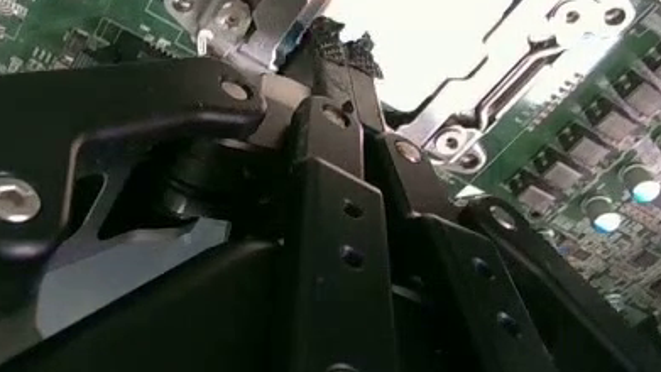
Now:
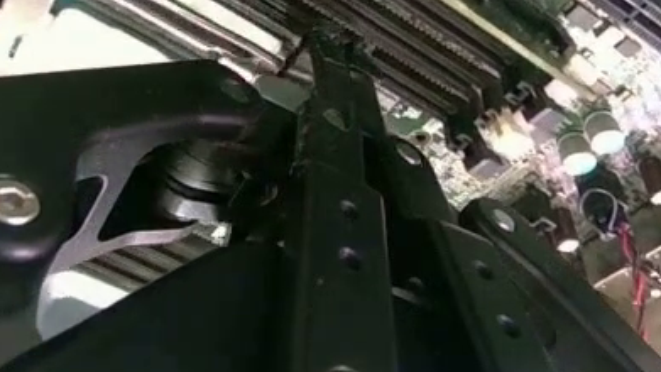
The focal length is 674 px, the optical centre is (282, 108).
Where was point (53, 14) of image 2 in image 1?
out of view
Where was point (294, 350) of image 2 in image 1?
on the gripper
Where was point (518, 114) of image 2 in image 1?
out of view
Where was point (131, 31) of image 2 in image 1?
out of view
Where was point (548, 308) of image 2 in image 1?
on the gripper
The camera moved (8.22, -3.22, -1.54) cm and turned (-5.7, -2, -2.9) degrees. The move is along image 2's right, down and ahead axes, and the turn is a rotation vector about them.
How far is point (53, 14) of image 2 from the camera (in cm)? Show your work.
Match in image 1: out of view, so can't triangulate
Depth by eye ≈ 16.1 cm
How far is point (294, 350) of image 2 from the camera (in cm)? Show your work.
Match in image 1: it moves with the camera, so can't triangulate
Depth by eye ≈ 6.5 cm
